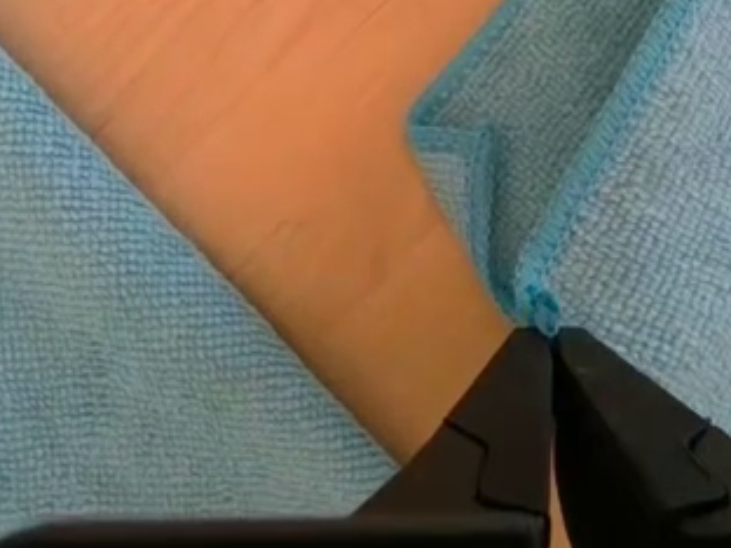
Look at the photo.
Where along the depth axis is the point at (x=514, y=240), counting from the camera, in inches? About 6.1 inches from the camera.
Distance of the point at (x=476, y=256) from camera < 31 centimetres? yes
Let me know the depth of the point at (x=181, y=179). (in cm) Roughly 15.8 centimetres from the viewpoint.
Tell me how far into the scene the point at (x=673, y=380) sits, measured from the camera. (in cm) Roughly 15.1 centimetres.
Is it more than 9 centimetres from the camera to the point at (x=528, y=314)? yes
